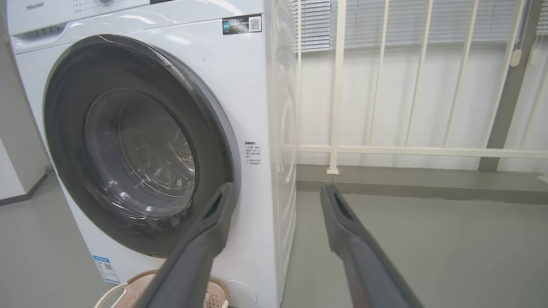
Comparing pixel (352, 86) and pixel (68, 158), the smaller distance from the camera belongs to pixel (68, 158).
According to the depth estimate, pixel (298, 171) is 136.4 cm from the camera.
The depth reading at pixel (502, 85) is 107.9 cm.
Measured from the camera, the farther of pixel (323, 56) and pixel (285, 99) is pixel (323, 56).
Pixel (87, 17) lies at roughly 41.5 cm from the camera.
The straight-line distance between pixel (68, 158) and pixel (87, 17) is 31.5 cm.
